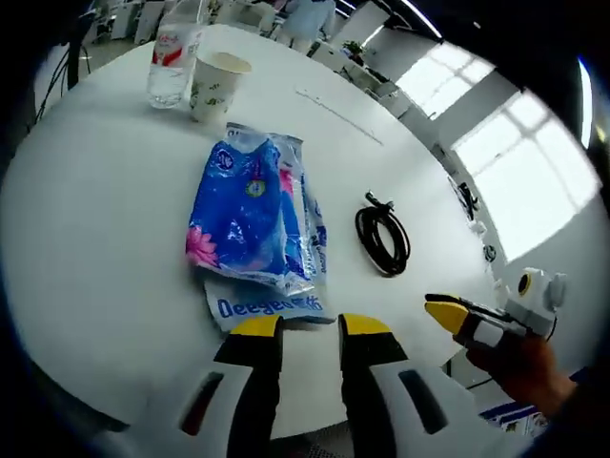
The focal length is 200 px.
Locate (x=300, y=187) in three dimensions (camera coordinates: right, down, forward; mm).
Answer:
(-11, -44, 220)

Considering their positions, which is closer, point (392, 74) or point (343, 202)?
point (343, 202)

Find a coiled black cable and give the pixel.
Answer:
(383, 239)

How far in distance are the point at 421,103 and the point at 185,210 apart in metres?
4.025

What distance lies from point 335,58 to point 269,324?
3.358 meters

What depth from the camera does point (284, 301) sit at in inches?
5.74

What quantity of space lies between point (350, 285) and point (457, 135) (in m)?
3.120

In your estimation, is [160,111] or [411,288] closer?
[160,111]

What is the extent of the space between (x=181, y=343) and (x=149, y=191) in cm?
12.8

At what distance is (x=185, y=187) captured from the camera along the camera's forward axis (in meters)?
0.156

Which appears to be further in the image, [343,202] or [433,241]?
[433,241]

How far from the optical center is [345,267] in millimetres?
222

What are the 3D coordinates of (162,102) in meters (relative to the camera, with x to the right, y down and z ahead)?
(-0.185, -0.155, 0.162)

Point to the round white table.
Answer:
(85, 210)

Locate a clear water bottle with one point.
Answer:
[173,58]

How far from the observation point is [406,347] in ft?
0.714

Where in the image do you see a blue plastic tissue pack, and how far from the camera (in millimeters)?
(254,212), 155 millimeters

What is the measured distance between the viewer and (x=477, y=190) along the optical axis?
5.978 ft

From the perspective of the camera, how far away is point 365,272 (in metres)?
0.237

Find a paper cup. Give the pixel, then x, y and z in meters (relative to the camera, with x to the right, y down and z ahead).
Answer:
(216, 85), at (-0.099, -0.148, 0.155)

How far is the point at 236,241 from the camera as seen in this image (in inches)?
5.43

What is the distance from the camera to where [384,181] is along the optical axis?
1.289 ft
